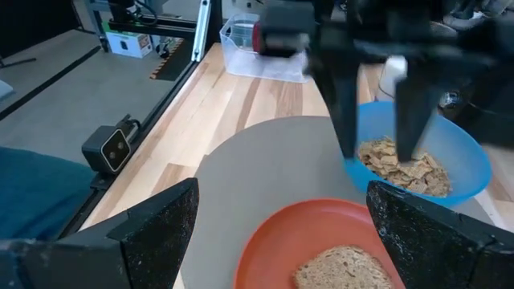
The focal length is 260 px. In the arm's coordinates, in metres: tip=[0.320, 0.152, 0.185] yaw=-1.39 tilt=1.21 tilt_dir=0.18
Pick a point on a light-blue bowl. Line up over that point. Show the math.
Light-blue bowl: at (462, 156)
Where the gripper would land: below the image
Offset right in the image ≈ 0.250 m
Offset up in the image ≈ 0.173 m
Image right, in the arm's axes = (cos(yaw), sin(yaw)) = (cos(-1.39), sin(-1.39)) = (0.180, -0.984)
Image up, in the arm's axes = (-sin(yaw), cos(yaw)) = (0.984, 0.180)
Move = offset right × image right + offset up × image up = 0.250 × (0.180, -0.984) + 0.173 × (0.984, 0.180) = (0.215, -0.215) m
Target = tip + move = (0.320, 0.152) + (0.215, -0.215) = (0.535, -0.063) m
Length of the move = √(0.215² + (-0.215)²) = 0.304 m
Lined up before moving (within 0.02 m)? 0.304 ≥ 0.02, so no
